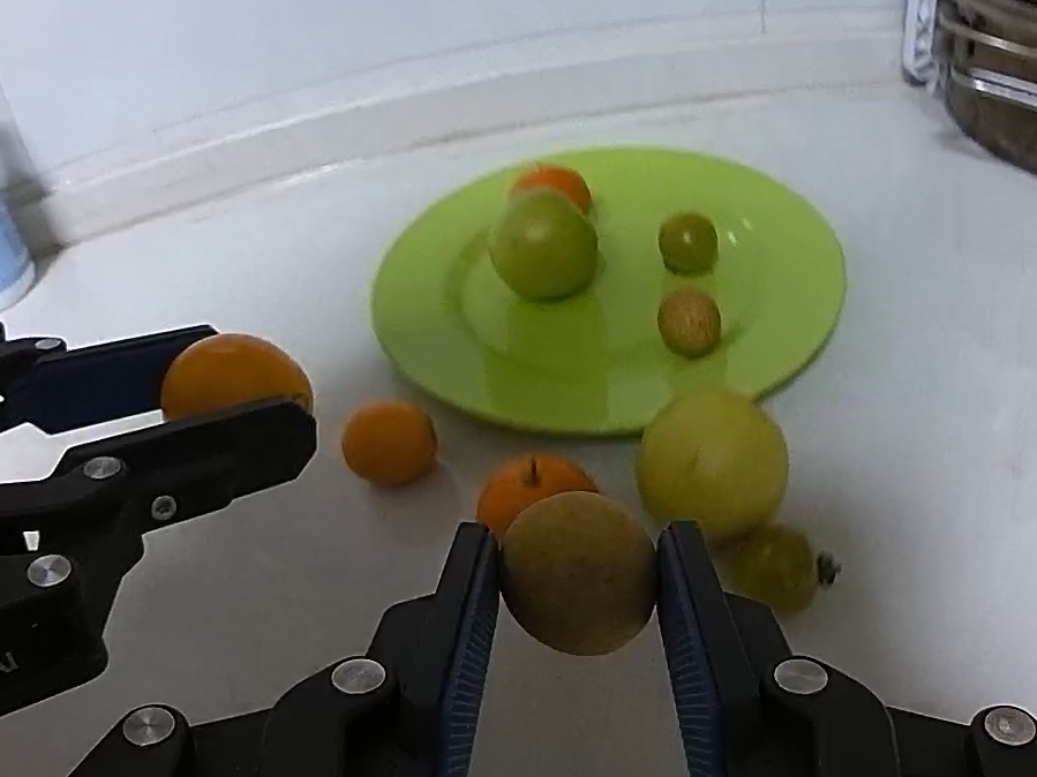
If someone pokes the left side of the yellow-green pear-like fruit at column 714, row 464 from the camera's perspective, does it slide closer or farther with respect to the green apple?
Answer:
Farther.
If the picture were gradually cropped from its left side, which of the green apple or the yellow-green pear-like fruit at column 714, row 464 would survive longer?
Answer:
The yellow-green pear-like fruit.
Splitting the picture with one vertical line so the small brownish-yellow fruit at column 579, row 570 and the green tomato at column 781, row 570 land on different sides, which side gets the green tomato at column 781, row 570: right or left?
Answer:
Right.
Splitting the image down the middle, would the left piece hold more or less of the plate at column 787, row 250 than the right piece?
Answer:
Less.
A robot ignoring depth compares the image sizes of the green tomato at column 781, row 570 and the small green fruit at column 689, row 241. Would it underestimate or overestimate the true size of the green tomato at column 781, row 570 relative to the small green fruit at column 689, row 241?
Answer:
Overestimate.
